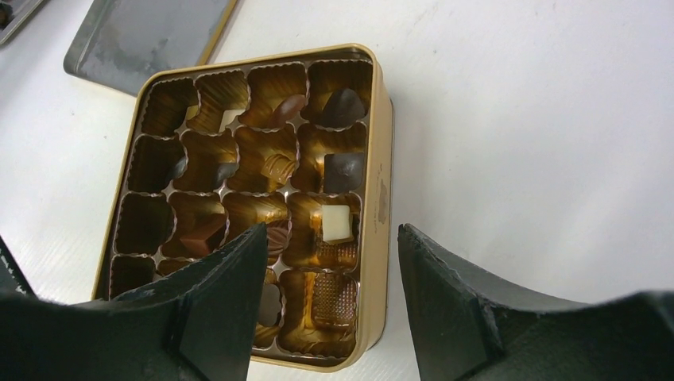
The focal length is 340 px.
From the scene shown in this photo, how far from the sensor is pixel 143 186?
0.245 metres

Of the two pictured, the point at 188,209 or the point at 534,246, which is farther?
the point at 188,209

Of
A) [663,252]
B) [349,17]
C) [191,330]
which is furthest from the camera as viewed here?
[349,17]

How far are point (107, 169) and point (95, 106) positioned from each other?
7.9 centimetres

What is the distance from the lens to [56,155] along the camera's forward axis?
1.170 ft

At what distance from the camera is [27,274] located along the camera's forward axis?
1.078 feet

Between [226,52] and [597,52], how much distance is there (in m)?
0.284

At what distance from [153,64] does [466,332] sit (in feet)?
1.210

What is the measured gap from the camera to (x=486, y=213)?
21.0cm

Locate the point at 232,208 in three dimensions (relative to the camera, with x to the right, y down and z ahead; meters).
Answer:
(-0.063, 0.010, 0.210)

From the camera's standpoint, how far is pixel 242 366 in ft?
0.349

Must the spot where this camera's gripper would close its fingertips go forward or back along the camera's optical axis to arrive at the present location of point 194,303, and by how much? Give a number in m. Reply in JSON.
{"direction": "back", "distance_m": 0.079}

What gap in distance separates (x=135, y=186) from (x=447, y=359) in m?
0.234

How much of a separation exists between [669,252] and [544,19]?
6.26 inches

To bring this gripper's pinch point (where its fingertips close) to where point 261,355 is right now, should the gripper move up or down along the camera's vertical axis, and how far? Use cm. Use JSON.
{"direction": "down", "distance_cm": 7.0}

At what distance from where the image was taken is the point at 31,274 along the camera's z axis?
1.071 feet

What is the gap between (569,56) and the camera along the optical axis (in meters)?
0.216

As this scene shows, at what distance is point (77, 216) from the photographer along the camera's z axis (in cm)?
32.5

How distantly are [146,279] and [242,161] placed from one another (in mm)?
107

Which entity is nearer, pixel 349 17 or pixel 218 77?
pixel 218 77

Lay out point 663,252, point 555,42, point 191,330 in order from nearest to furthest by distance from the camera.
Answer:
point 191,330 < point 663,252 < point 555,42

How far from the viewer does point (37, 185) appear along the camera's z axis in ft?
1.163

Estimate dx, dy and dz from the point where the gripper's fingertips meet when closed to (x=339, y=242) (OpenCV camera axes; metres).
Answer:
(0.004, 0.013, 0.054)

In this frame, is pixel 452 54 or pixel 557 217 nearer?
pixel 557 217

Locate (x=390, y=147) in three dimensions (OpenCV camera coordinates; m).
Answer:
(0.037, -0.030, 0.231)

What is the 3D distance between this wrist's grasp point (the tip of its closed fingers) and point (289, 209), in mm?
51

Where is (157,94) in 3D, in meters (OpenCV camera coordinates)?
(-0.134, -0.073, 0.257)
